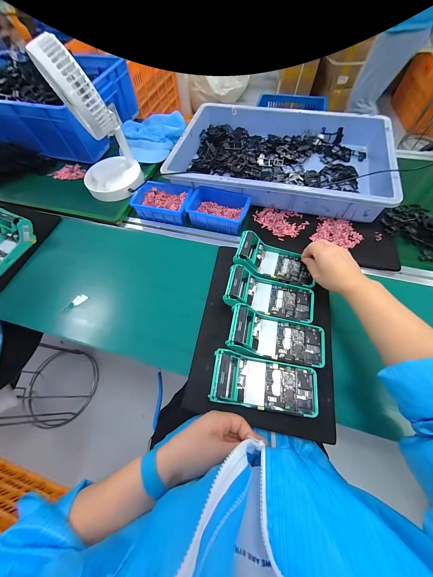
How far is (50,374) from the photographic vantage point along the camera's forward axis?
112.9cm

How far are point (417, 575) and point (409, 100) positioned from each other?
8.308 feet

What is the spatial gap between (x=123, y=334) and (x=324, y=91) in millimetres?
2234

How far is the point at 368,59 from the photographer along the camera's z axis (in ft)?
3.593

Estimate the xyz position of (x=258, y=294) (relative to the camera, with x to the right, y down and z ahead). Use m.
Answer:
(0.086, 0.012, 0.429)

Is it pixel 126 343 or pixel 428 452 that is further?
pixel 126 343

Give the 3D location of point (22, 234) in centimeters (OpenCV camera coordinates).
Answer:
(-45.4, -12.5, 48.6)

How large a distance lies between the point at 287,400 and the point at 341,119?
757mm

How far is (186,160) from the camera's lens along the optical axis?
24.27 inches

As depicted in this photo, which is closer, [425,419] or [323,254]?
[425,419]

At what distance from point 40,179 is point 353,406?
958mm

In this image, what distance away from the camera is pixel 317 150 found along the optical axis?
0.626 metres

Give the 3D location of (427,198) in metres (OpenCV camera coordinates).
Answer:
(0.659, -0.282, 0.648)

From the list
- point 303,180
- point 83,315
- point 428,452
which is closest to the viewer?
point 428,452

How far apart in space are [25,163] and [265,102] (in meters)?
1.559

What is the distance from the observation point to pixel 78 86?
0.374 m

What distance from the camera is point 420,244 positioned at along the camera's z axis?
1.541 ft

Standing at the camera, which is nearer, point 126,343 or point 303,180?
point 303,180

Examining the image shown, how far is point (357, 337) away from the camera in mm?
391

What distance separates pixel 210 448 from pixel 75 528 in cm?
16.2

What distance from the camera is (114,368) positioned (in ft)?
3.652

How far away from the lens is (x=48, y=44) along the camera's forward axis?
344 mm

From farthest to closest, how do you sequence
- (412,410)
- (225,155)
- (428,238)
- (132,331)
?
1. (132,331)
2. (225,155)
3. (428,238)
4. (412,410)
